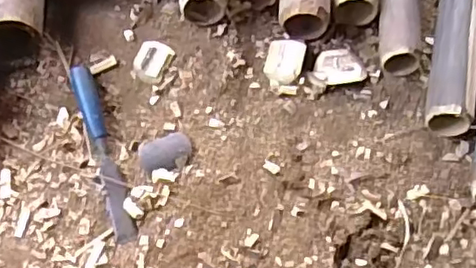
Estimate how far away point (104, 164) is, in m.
0.73
